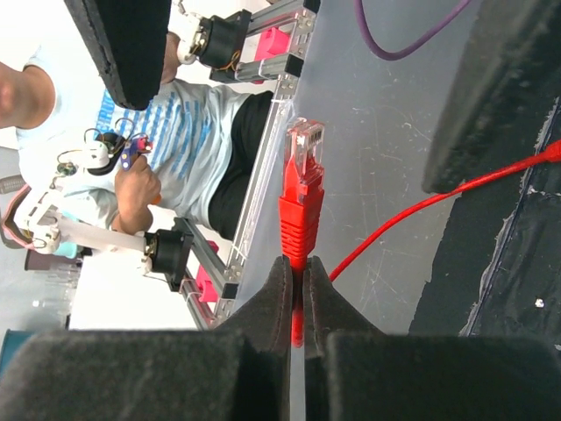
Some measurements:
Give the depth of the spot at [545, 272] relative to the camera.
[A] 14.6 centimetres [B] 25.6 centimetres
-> [B]
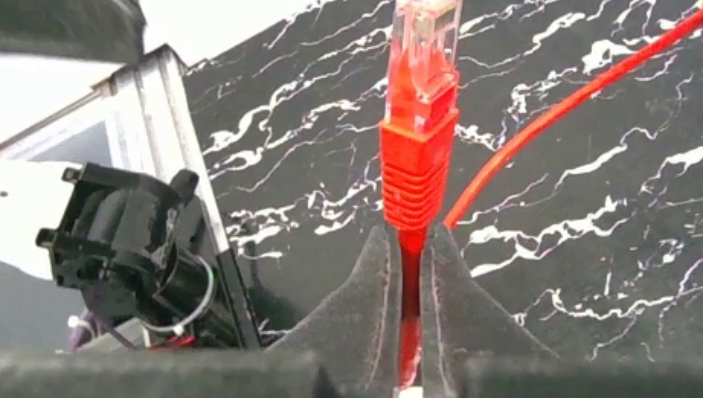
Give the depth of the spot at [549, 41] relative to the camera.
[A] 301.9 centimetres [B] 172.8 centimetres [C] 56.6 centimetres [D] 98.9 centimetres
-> [C]
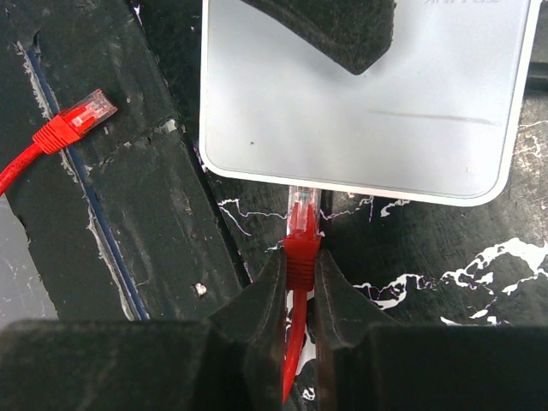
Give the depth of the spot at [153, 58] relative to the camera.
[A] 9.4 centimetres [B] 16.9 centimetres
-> [B]
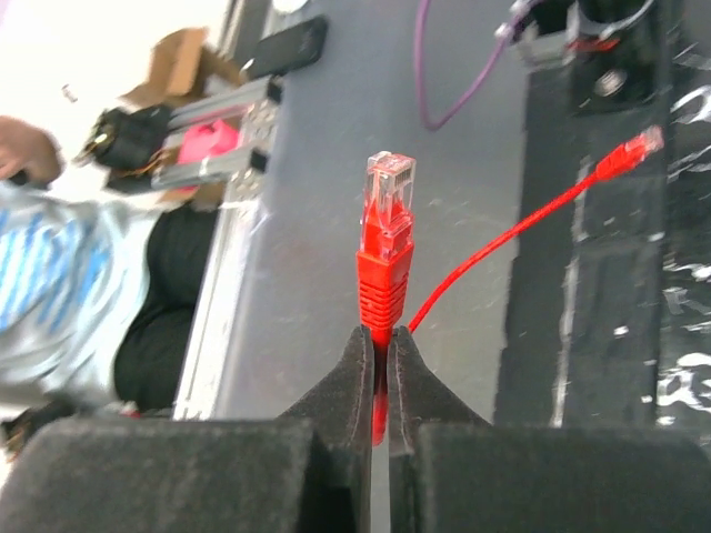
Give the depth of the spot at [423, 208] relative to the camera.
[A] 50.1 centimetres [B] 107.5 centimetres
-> [A]
